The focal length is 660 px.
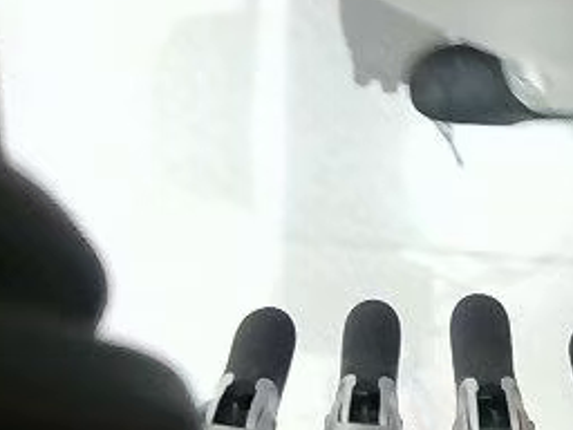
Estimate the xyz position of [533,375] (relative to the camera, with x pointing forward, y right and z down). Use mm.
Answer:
(529, 209, 133)

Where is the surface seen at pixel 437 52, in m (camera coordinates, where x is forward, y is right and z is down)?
(0.509, 0.113, -0.118)

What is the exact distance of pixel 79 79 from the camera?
59.6cm

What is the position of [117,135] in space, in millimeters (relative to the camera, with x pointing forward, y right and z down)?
(595, -139, -63)

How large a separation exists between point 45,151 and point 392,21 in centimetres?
31.3

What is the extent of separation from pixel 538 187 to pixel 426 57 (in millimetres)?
131

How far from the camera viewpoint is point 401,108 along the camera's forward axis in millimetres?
532

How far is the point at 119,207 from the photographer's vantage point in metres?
0.604

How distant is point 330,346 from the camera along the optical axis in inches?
22.52

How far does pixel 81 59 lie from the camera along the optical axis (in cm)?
59.3

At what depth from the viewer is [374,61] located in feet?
1.753

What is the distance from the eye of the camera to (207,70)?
1.868 feet

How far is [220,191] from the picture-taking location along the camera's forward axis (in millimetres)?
580

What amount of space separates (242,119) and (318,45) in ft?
0.275

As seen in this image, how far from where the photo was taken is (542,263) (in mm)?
517

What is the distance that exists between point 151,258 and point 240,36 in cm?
20.1
